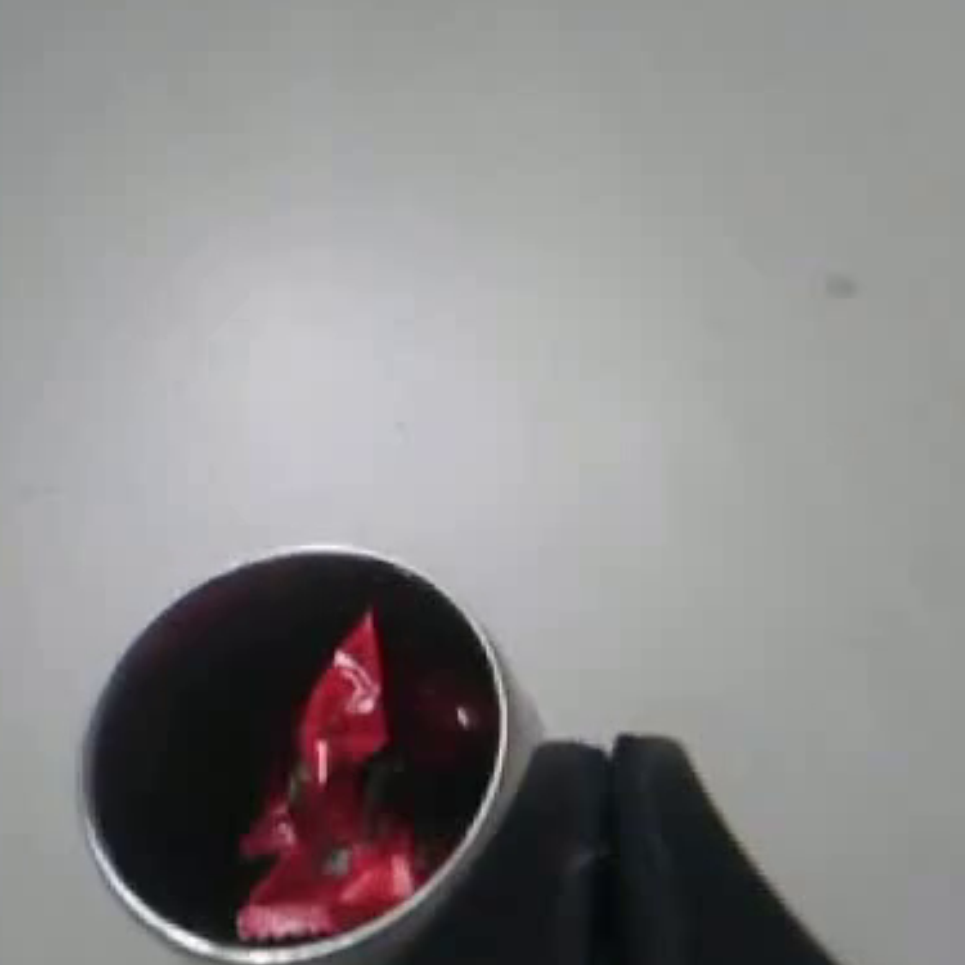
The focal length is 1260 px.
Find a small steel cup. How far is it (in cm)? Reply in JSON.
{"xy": [204, 693], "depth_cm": 22.3}
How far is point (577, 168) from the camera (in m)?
0.352
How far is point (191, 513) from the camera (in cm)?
30.2
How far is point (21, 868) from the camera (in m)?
0.263
